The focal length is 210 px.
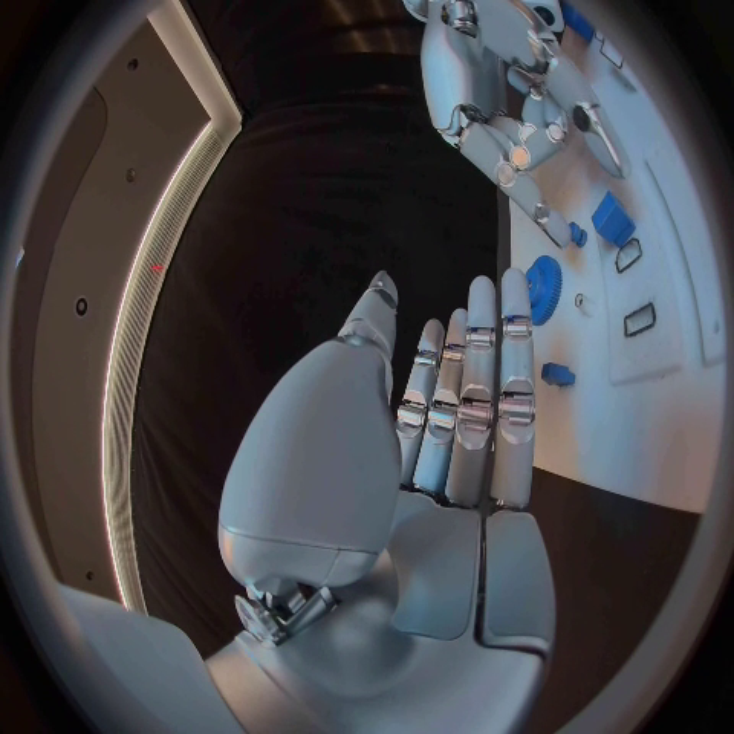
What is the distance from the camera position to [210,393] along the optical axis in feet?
2.408

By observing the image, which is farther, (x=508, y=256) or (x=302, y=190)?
(x=302, y=190)

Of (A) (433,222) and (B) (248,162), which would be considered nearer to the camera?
(A) (433,222)

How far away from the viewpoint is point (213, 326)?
2.512 feet

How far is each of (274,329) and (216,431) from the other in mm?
438

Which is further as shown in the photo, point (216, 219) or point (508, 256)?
point (216, 219)

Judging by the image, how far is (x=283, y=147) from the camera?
82.9 cm

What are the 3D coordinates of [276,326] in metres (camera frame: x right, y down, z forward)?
(-0.343, -0.122, 0.705)

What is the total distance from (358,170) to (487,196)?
537mm

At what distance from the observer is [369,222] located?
2.267ft

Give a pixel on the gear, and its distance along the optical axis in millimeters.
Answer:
(545, 282), 169 millimeters

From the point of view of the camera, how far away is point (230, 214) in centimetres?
83.1

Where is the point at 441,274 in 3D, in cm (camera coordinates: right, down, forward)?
(23.3, -24.8, 63.6)

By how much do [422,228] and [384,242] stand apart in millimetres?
145

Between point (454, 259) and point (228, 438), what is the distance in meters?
1.000

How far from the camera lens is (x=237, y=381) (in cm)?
71.3

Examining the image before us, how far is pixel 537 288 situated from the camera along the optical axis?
172 mm

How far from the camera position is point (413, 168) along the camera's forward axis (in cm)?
69.8

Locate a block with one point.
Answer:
[612, 219]
